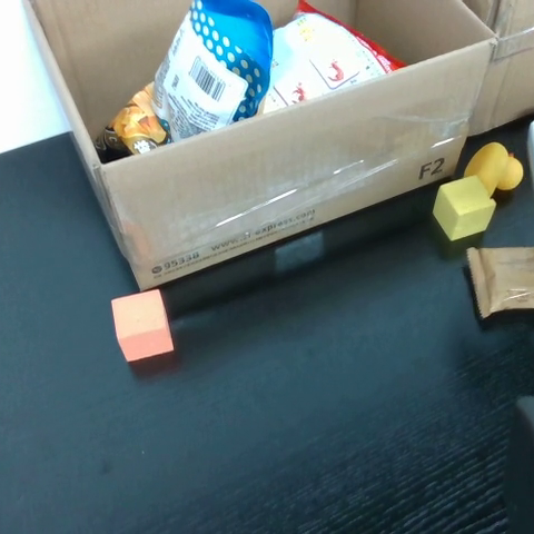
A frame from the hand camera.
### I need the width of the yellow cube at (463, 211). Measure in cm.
Approximately 5.0 centimetres.

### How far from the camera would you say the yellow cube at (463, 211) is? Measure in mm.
The camera is 580 millimetres from the yellow cube at (463, 211).

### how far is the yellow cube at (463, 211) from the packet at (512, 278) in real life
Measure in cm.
Just about 7.0 centimetres.

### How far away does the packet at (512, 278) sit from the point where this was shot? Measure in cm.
Maybe 56.4 centimetres.

